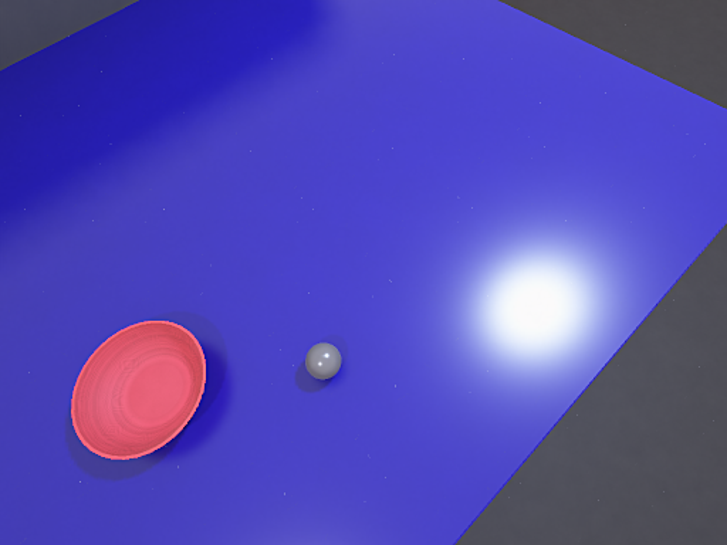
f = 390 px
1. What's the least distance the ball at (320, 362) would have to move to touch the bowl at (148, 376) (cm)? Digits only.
10.5
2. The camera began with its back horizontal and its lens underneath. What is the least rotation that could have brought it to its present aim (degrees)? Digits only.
27
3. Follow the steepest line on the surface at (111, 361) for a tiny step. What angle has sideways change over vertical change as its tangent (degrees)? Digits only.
38
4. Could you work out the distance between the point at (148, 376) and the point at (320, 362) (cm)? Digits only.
21.1
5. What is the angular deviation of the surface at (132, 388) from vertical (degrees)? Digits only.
88
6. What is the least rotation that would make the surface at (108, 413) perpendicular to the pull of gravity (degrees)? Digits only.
40
